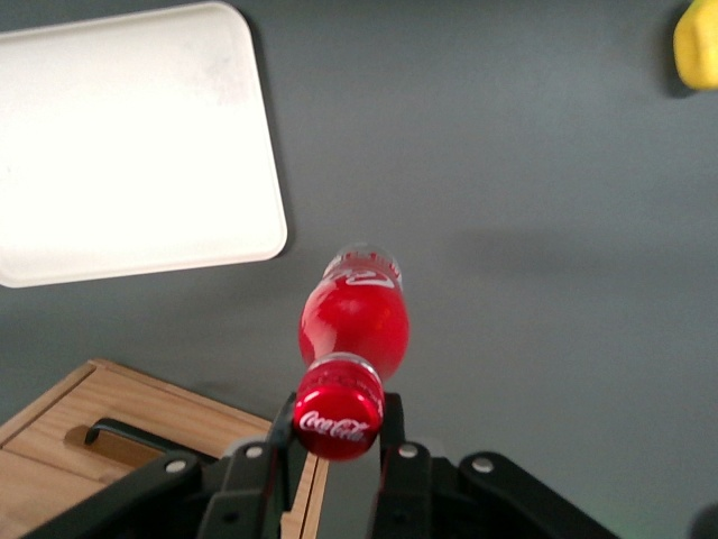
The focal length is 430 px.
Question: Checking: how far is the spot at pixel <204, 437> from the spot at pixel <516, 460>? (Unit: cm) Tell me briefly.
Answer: About 41.5 centimetres apart.

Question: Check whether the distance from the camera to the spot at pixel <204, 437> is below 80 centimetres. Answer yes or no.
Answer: Yes.

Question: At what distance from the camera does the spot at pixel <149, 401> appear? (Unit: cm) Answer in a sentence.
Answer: I'd say 53.2 centimetres.

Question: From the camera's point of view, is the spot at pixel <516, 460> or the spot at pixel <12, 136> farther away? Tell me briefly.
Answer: Probably the spot at pixel <516, 460>.

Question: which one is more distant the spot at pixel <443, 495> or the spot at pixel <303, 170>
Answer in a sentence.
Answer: It would be the spot at pixel <303, 170>.

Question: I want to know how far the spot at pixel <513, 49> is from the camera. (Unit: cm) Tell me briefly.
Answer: 43.2 centimetres.

